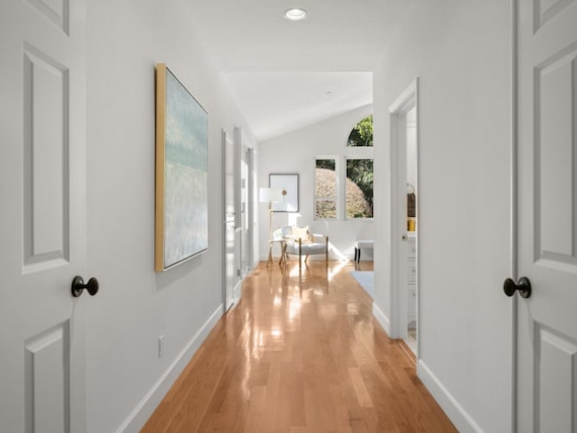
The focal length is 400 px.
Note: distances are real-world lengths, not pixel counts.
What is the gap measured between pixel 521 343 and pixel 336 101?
20.8ft

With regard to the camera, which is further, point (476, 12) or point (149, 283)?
point (149, 283)

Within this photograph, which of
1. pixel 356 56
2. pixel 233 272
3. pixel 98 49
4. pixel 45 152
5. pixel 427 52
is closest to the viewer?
pixel 45 152

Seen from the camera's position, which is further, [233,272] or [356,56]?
[233,272]

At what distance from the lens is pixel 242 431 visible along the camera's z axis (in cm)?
201

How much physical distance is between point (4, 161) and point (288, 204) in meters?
8.02

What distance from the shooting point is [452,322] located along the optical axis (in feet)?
6.98

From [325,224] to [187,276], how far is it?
238 inches

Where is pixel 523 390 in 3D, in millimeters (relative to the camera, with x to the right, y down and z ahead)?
(827, 613, 1386)

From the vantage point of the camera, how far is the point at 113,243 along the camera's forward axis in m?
1.76

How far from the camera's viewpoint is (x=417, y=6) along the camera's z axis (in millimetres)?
2681

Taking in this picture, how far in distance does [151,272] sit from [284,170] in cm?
689

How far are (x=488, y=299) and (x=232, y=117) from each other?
4114 millimetres

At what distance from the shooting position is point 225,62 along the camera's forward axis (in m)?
3.87

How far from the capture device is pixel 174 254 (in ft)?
8.22

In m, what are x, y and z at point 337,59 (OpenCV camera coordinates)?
(0.46, -1.50, 3.79)

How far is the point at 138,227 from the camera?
2060 millimetres

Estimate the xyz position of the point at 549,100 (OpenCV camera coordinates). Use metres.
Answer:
(0.81, -0.36, 1.23)

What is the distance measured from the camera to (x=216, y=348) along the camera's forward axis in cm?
325

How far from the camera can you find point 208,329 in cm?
358

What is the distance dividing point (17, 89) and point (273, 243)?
8053 mm

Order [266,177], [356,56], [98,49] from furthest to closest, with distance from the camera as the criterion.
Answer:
[266,177] > [356,56] > [98,49]
